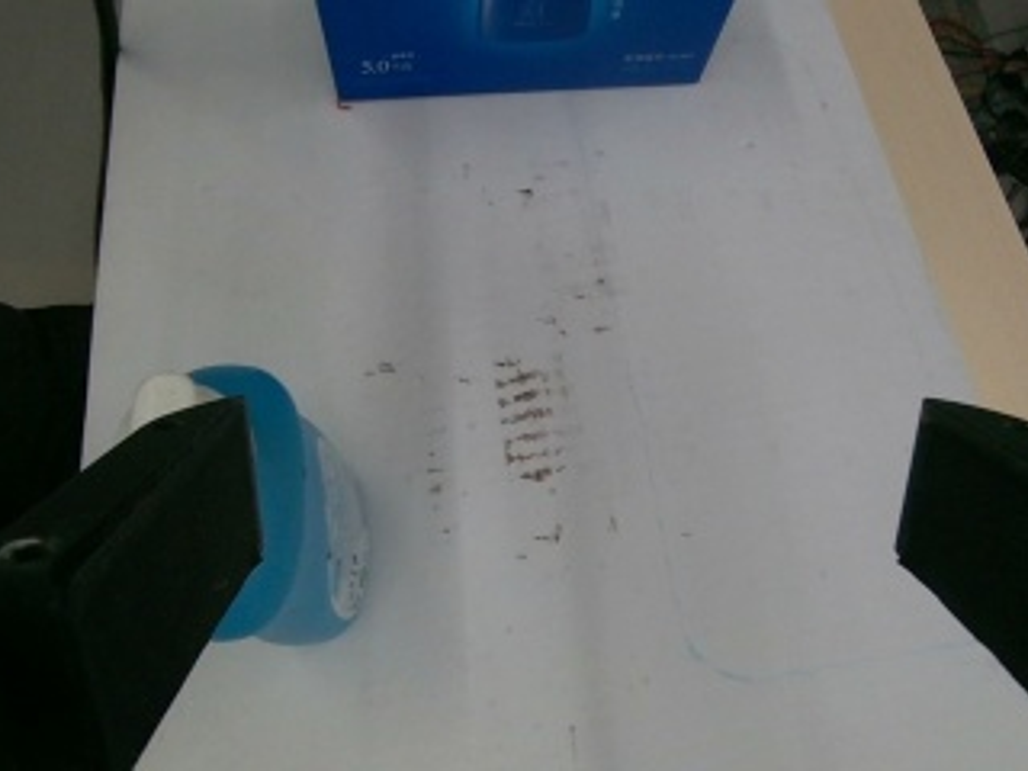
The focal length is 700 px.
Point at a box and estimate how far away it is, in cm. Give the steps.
Location: (525, 49)
Opposite edges: (329, 51), (711, 51)
Size in pixels = 711 - 329 = 382 px
Real size: about 24.1 cm
Distance from the camera = focal length * real size / size in pixels = 700 * 24.1 / 382 = 44.2 cm
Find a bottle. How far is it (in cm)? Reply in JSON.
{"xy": [303, 518], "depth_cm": 21.3}
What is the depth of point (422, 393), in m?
0.39
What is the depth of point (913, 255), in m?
0.44
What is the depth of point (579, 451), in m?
0.38
